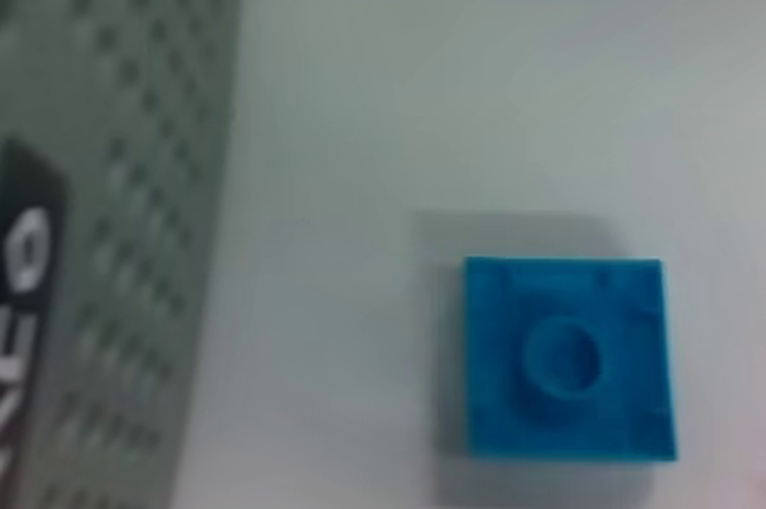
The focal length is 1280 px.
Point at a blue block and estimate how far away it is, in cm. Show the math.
Pixel: (567, 335)
Opposite edges: (466, 359), (666, 359)
Apparent span = 666 - 466 = 200 px
Actual span ≈ 3.1 cm
Distance from the camera = focal length × actual span / apparent span = 1280 × 3.1 / 200 = 19.8 cm
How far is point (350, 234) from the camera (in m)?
0.23
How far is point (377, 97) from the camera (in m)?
0.24
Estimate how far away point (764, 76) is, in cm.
22.8
